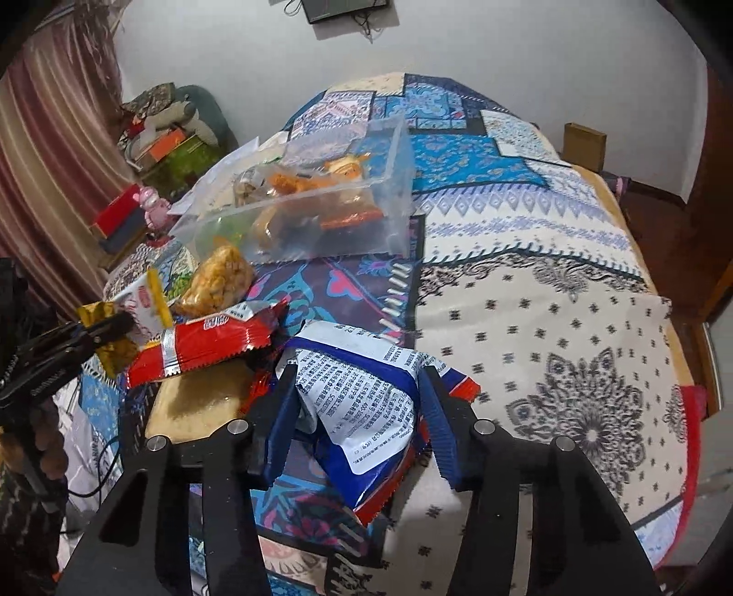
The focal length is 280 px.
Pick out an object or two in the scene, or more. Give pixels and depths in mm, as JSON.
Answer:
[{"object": "patterned quilt", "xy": [550, 321], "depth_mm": 146}]

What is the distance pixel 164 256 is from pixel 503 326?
586 mm

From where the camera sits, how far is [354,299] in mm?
213

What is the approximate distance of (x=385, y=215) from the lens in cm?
20.8

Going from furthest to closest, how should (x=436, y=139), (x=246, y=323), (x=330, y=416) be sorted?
(x=436, y=139) > (x=246, y=323) > (x=330, y=416)

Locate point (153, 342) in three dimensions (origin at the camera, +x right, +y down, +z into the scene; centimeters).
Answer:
(-10.0, 1.9, 11.2)

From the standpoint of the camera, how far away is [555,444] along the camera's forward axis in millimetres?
60

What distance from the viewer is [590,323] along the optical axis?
0.443ft

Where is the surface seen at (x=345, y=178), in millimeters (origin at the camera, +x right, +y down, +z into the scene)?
(-12, -117, 245)

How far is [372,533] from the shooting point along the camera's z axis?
0.350 ft

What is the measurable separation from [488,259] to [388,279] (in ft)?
0.259

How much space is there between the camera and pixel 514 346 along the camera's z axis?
14.7cm

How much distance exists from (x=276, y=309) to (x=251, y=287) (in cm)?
5.8

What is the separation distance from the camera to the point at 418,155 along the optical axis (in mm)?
347

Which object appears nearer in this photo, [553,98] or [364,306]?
[364,306]

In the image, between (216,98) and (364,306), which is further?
(216,98)

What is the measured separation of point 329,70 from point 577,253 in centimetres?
152.0

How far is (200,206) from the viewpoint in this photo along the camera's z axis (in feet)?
0.997
